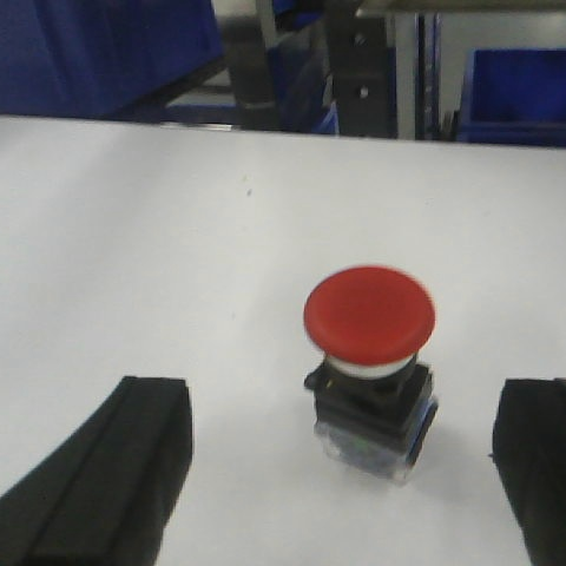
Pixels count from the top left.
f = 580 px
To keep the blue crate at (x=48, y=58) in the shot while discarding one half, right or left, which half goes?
right
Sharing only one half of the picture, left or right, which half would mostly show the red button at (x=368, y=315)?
right
